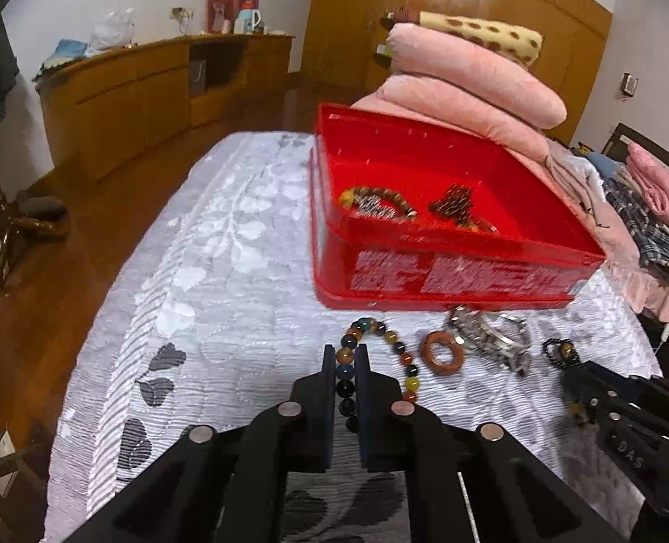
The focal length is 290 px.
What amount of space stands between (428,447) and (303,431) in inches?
1.37

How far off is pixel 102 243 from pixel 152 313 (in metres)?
1.041

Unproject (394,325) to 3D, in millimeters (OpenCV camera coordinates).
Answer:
(37, 33, 174)

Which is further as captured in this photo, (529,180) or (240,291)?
(529,180)

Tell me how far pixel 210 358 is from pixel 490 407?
163mm

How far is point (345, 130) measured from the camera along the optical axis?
308mm

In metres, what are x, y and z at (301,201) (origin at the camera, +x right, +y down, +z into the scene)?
(-0.030, -0.063, 0.253)

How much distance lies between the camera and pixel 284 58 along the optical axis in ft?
6.854

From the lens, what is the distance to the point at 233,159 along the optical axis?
29.7 cm

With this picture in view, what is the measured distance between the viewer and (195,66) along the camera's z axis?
4.195 ft

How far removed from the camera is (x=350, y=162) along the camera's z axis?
13.01 inches

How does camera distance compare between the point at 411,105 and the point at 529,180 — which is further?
the point at 411,105

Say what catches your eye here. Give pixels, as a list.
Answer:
- multicoloured bead bracelet (381, 330)

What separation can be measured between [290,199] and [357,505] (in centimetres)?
23.6

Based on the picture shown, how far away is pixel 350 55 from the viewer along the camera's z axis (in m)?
2.894

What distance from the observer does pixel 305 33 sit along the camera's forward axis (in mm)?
2825

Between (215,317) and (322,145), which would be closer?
(215,317)

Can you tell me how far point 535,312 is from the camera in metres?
0.202
